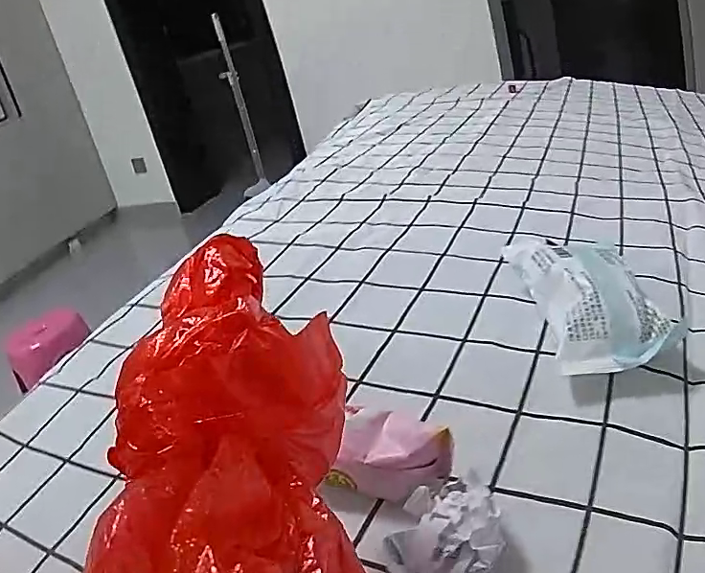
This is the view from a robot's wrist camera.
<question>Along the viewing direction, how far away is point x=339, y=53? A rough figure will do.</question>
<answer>230 cm</answer>
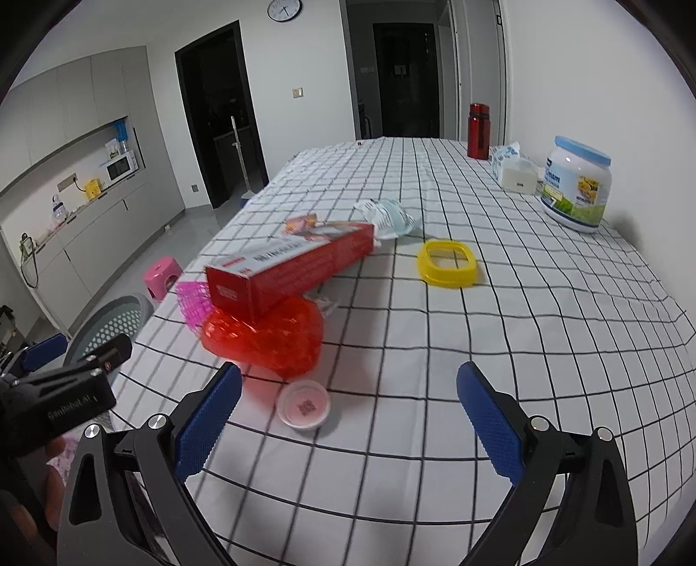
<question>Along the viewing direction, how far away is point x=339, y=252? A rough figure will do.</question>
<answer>26 cm</answer>
